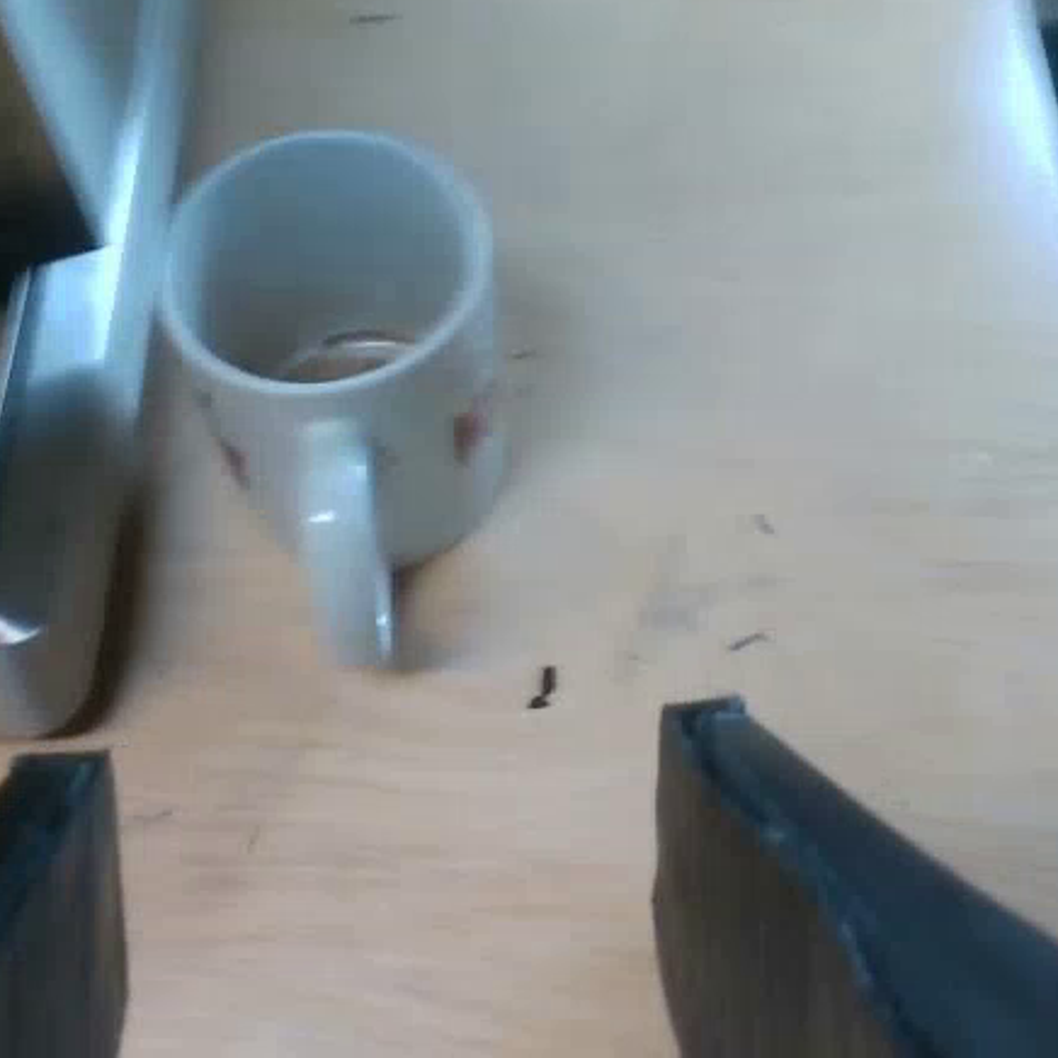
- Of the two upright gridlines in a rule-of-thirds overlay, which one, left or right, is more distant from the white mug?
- right
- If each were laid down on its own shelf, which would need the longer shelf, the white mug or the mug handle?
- the white mug
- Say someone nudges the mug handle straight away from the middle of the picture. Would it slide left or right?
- left
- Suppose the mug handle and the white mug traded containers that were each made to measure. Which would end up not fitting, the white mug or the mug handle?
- the white mug
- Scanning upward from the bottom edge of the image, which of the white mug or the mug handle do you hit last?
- the white mug
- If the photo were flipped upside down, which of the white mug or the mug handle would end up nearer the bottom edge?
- the white mug
